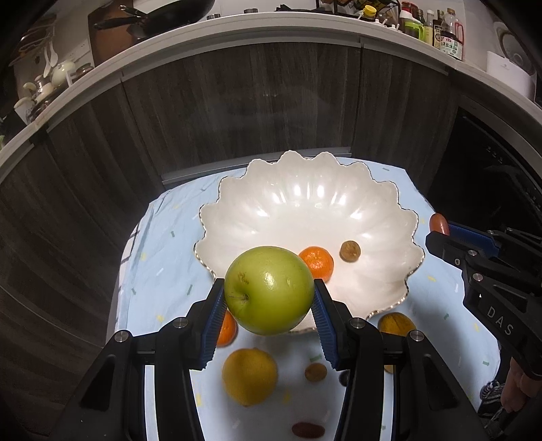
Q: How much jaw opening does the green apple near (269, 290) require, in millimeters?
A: A gripper closing on the green apple near (269, 290) needs an opening of about 44 millimeters.
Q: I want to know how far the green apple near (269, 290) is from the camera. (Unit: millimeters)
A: From the viewpoint of this photo, the green apple near (269, 290) is 89 millimeters away.
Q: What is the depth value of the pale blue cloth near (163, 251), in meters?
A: The distance between the lens and the pale blue cloth near (163, 251) is 0.303 meters.
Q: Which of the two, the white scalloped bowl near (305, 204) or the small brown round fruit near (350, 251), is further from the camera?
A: Checking the white scalloped bowl near (305, 204) against the small brown round fruit near (350, 251), the farther from the camera turns out to be the white scalloped bowl.
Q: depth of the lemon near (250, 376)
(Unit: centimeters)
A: The z-distance from the camera to the lemon near (250, 376) is 15.2 centimeters.
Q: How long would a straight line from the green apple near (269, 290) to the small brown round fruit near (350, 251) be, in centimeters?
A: As the crow flies, the green apple near (269, 290) to the small brown round fruit near (350, 251) is 19.6 centimeters.
